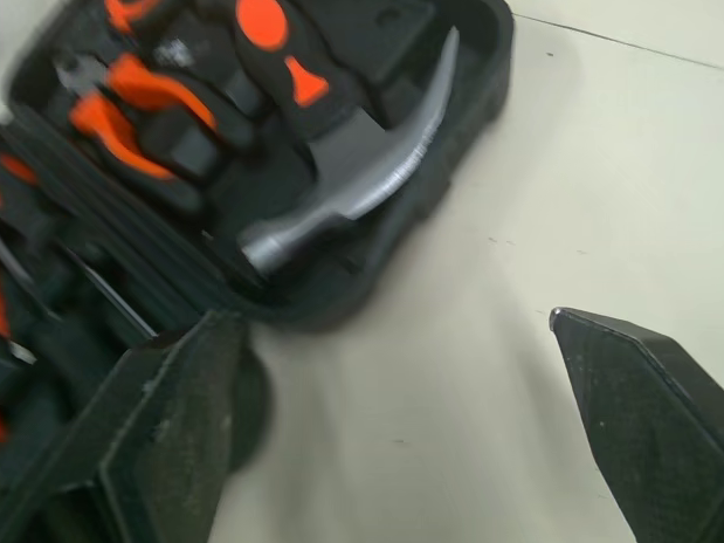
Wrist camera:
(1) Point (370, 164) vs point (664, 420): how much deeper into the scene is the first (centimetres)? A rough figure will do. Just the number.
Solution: 9
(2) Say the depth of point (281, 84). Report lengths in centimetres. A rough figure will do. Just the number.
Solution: 18
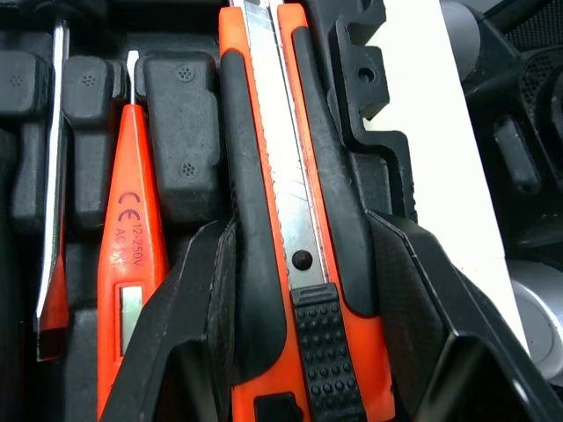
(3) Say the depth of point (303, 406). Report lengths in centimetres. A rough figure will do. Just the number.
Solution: 8
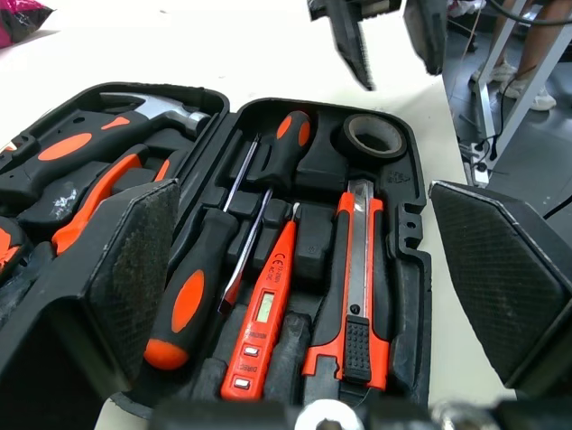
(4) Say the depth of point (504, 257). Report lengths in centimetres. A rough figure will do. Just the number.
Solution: 7
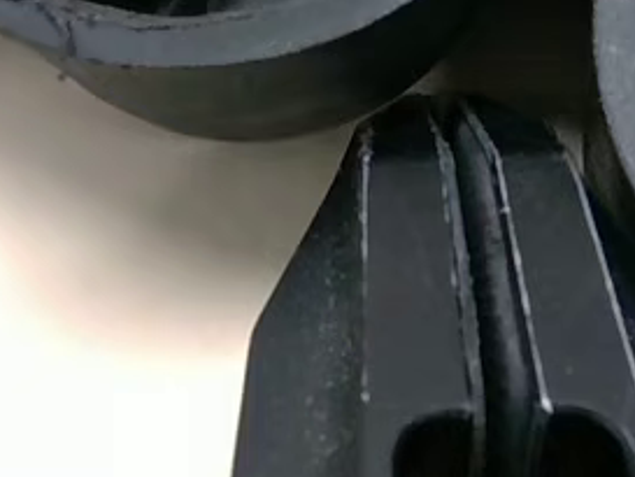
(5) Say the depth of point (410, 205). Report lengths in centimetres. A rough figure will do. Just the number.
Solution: 7
